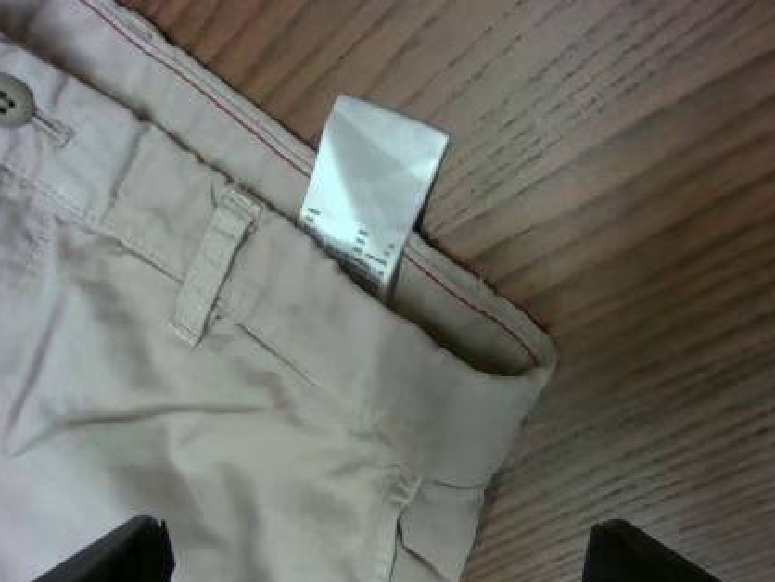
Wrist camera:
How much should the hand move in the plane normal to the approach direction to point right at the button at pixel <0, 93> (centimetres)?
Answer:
To center the button at pixel <0, 93> on the tool axis, the gripper moves 12.1 cm to the left and 6.1 cm up.
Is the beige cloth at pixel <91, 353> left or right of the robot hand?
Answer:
I'd say left.
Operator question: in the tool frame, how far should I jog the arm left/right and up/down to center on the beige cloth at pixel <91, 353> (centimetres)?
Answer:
In the tool frame, pointing the fingers straight at the beige cloth at pixel <91, 353> calls for a shift of 10.0 cm to the left and 2.3 cm down.
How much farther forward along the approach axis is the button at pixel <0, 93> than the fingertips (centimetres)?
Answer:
It's 13.2 cm.
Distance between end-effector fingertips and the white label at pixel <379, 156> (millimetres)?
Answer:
About 121 mm from the white label at pixel <379, 156>.
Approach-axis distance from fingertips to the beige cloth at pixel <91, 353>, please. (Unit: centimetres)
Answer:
11.5 cm more.
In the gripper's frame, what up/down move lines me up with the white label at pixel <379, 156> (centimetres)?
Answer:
For the arm to point straight at the white label at pixel <379, 156>, its up/down shift in the gripper's frame is 4.4 cm up.
